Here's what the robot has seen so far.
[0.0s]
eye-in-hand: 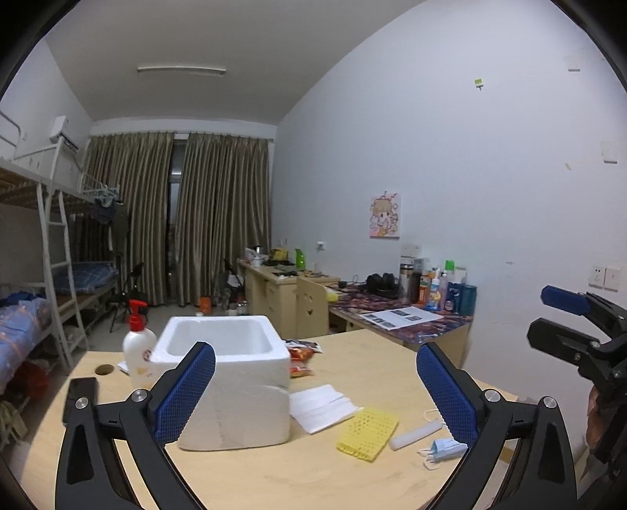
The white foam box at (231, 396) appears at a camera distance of 0.26 metres.
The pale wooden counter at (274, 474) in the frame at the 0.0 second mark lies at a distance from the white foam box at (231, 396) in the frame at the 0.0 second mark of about 0.13 metres.
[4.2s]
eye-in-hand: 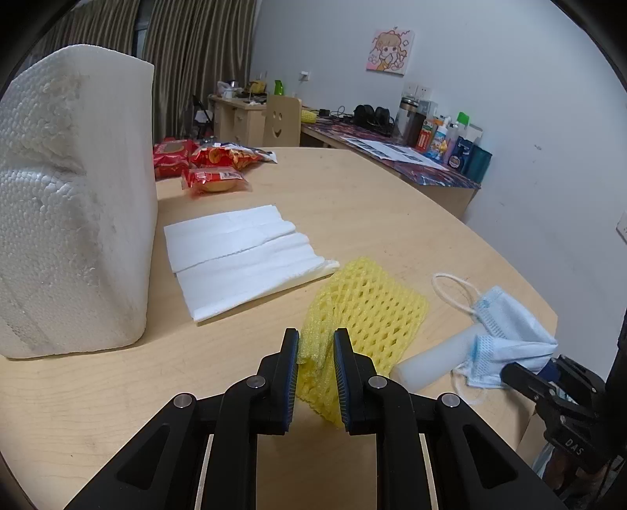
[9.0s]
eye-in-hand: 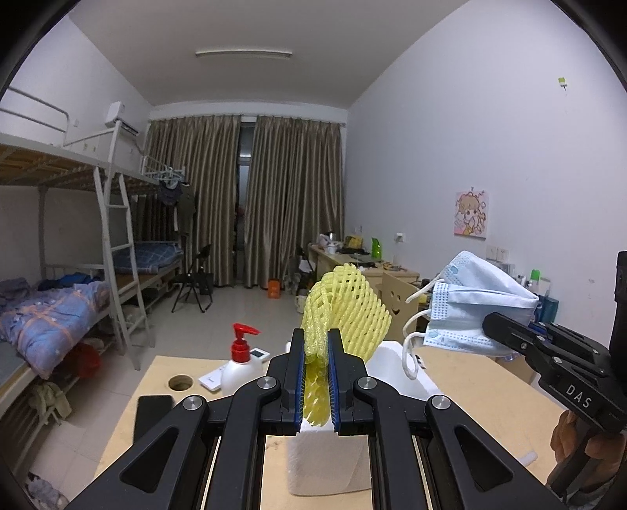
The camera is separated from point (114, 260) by 2.30 metres.
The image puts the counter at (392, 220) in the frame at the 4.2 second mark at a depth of 0.30 metres.
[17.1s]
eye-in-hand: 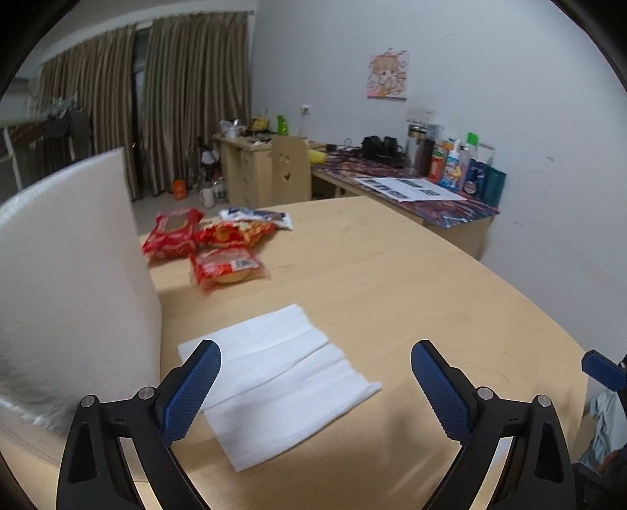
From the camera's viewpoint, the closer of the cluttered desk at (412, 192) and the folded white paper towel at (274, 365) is the folded white paper towel.
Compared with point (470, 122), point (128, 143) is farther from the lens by 1.43 metres.
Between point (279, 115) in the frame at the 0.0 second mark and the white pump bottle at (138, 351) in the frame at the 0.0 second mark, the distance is 4.03 metres.
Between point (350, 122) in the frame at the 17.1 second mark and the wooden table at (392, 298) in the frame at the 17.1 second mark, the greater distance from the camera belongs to point (350, 122) in the frame at the 17.1 second mark.
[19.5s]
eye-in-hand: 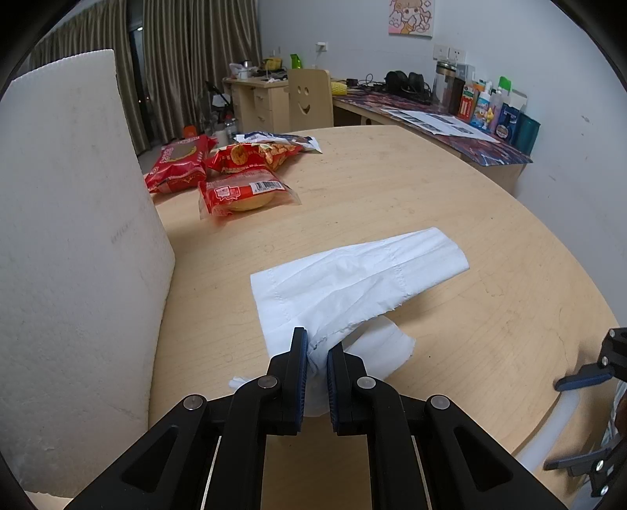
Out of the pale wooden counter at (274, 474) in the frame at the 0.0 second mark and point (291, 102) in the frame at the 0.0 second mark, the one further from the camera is point (291, 102) in the frame at the 0.0 second mark.
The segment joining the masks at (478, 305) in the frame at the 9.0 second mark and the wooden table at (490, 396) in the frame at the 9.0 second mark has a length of 0.47 metres.
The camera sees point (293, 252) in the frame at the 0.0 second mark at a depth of 3.01 metres.
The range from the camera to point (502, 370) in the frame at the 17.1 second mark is 0.17 metres.
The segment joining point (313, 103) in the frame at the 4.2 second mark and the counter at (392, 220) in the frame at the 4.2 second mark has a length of 1.73 metres.
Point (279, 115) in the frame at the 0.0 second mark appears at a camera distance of 3.30 metres.
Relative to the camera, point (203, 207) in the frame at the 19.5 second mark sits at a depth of 0.21 metres.
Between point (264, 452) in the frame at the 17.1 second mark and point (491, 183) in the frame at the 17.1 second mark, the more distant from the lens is point (491, 183) in the frame at the 17.1 second mark.
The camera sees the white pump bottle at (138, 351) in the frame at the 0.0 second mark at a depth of 0.31 metres.
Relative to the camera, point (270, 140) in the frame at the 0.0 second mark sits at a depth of 3.67 metres.
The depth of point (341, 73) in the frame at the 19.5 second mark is 1.22 metres.
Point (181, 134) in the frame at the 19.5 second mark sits 2.44 metres from the camera.
